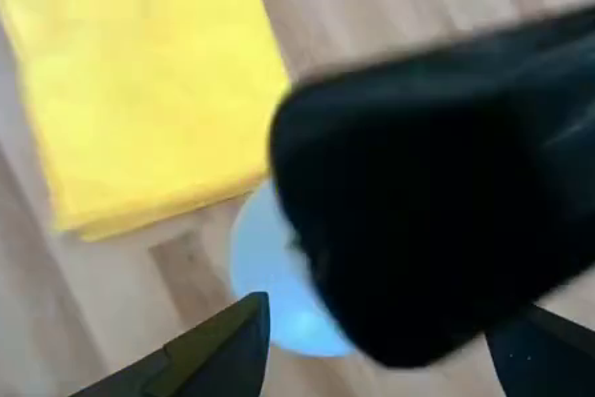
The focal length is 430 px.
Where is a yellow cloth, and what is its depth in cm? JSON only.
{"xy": [153, 79], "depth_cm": 25.3}
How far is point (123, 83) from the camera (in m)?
0.25
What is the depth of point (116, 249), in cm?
24.8
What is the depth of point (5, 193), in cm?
24.0
